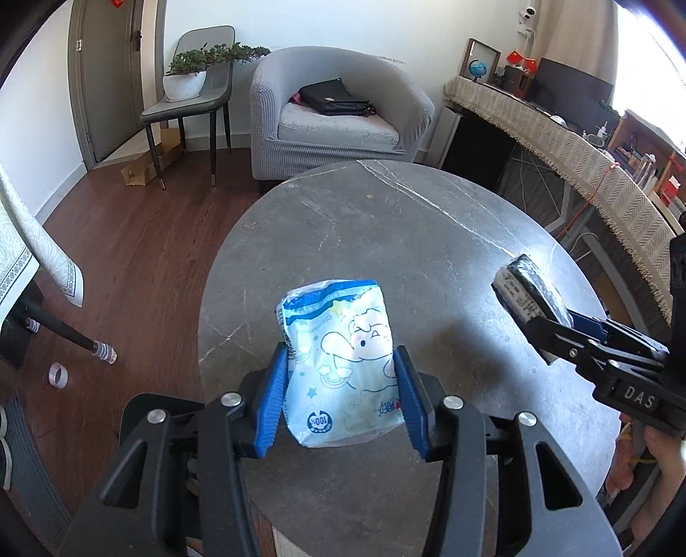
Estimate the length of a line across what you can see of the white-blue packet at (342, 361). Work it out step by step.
Real size ≈ 4.5 cm
Edge pixels: (288, 369), (392, 355)
Size in pixels = √((392 - 288)² + (369 - 355)²) = 105 px
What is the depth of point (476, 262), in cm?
23.6
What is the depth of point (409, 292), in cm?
19.8
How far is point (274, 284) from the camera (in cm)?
18.2
